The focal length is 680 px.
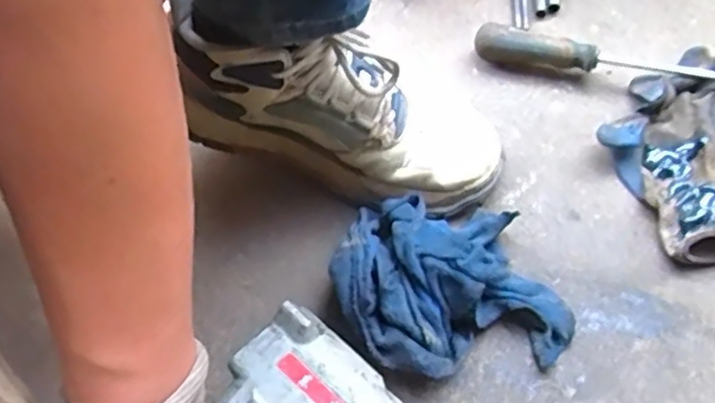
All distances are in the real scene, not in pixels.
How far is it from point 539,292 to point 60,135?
34.6 cm

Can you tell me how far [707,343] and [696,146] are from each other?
0.16 metres

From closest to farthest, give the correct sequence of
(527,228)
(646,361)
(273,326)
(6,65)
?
(6,65), (273,326), (646,361), (527,228)

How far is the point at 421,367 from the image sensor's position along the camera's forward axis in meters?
0.44

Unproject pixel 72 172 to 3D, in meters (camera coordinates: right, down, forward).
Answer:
(-0.099, -0.010, 0.238)

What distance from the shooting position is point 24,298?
537 mm

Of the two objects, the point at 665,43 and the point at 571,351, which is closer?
the point at 571,351

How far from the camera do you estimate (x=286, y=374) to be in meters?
0.40

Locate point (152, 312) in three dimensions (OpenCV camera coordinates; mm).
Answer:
(-83, 45, 278)

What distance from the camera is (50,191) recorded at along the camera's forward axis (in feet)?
0.80

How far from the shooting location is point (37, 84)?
219 mm

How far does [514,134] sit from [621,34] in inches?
5.94

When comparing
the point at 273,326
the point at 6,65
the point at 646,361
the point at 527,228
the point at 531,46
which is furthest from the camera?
the point at 531,46

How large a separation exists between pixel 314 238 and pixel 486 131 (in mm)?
160

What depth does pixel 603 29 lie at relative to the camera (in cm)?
61.2

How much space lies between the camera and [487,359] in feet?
1.56

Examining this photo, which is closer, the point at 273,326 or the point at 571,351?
the point at 273,326

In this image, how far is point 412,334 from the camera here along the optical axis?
0.45 metres

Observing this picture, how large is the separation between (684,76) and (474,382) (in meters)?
0.30

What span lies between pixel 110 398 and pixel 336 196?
11.34 inches

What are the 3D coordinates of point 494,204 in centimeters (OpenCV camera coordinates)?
(10.7, 0.2, 53.3)

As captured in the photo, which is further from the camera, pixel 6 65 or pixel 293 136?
pixel 293 136

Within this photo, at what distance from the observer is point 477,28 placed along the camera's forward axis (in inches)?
24.89
